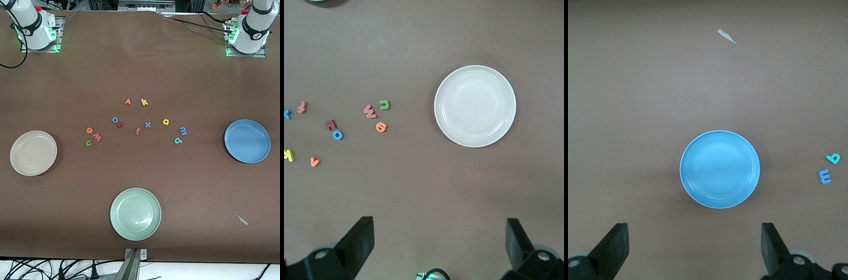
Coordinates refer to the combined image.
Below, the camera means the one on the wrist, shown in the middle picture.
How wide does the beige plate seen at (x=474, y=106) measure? ~0.200 m
